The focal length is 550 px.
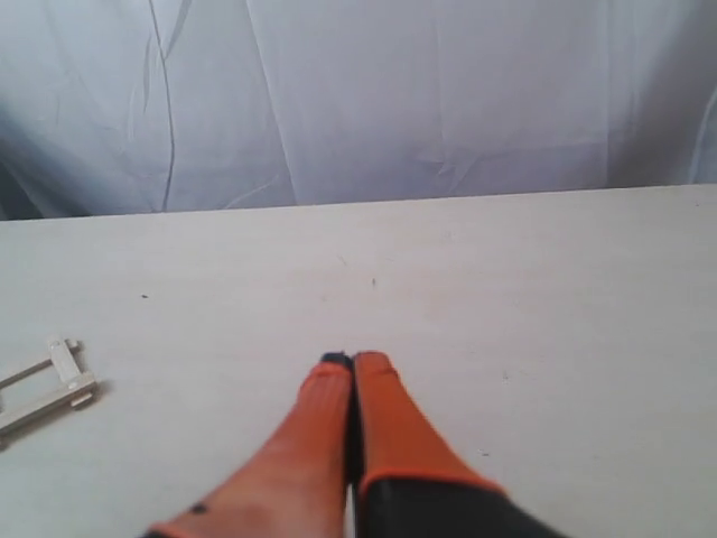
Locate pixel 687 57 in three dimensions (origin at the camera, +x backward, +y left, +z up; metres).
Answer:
(-0.689, -0.408, 0.233)

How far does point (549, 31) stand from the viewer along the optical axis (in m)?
0.691

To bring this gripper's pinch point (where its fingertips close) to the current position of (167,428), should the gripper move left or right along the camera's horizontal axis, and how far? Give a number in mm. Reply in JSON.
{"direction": "left", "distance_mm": 161}

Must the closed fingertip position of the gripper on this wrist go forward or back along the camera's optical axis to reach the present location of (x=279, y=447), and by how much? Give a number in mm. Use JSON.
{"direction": "back", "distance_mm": 41}

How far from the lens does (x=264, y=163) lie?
2.806 ft

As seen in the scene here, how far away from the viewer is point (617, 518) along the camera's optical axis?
0.367 metres

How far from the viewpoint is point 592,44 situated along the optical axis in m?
0.694

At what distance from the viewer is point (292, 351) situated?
1.755 feet

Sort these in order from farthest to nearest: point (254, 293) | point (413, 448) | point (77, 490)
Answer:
point (254, 293)
point (77, 490)
point (413, 448)

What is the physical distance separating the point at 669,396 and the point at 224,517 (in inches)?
18.53

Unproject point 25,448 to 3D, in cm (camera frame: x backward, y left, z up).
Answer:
(-47.6, 28.3, -17.3)

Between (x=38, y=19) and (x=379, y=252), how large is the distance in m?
0.578

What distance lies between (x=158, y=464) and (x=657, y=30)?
71.7cm

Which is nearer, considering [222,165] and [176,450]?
[176,450]

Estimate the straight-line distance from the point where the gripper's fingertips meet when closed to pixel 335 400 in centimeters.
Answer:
2.8

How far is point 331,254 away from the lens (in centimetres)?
66.7

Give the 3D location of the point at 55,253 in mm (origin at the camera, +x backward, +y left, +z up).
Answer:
(-750, 406, -10)

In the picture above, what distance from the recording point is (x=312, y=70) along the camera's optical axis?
2.491ft

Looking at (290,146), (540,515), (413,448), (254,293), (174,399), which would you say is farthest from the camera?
(290,146)

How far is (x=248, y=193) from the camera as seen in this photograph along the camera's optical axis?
0.893 m

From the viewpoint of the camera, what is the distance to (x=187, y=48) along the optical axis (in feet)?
2.514

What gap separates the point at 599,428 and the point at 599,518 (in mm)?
73

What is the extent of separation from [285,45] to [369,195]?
0.253 metres

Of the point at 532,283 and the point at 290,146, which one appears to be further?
the point at 290,146

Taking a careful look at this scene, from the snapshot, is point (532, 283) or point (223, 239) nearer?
point (532, 283)

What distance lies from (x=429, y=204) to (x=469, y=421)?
0.355 meters

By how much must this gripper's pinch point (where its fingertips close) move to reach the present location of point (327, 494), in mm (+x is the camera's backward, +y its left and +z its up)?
(53, 3, 2)
